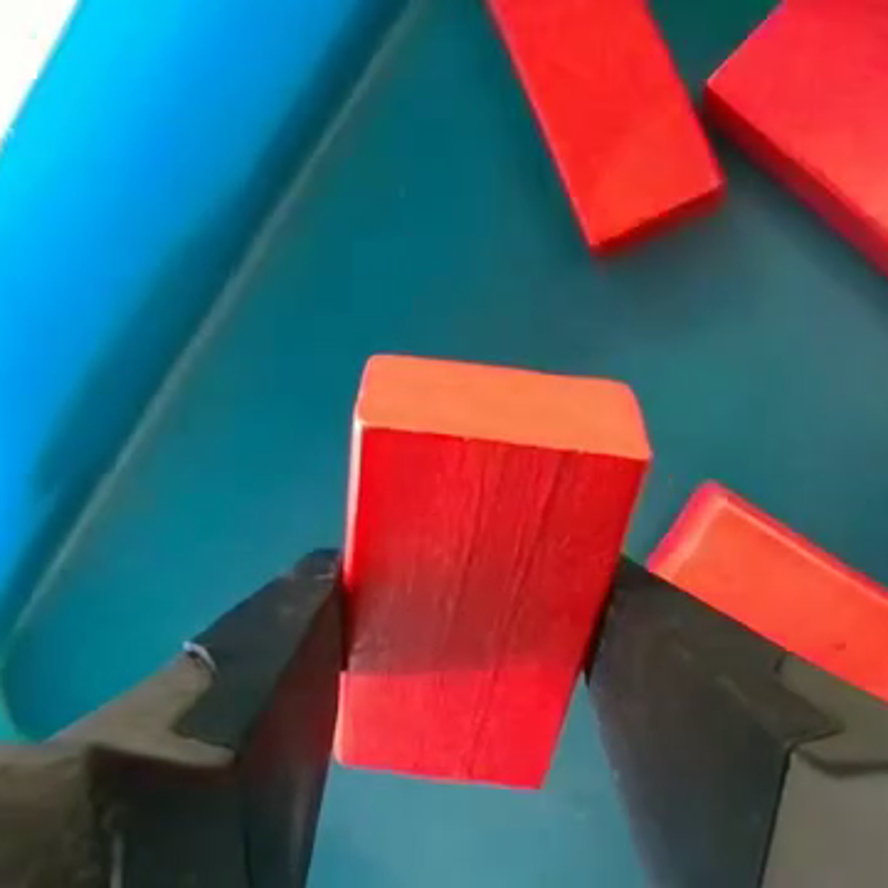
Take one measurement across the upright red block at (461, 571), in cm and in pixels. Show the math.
Real span ~ 3.0 cm
Opposite edges: (342, 558), (607, 588)
Apparent span = sqrt((607 - 342)**2 + (588 - 558)**2) = 267 px
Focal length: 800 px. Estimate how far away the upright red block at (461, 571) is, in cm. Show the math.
Distance from the camera = focal length * real span / apparent span = 800 * 3.0 / 267 = 9.0 cm
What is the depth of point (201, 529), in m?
0.182
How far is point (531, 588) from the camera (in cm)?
9.2
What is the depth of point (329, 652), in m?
0.089
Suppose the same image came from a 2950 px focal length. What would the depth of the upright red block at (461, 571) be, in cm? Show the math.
Distance from the camera = focal length * real span / apparent span = 2950 * 3.0 / 267 = 33.1 cm
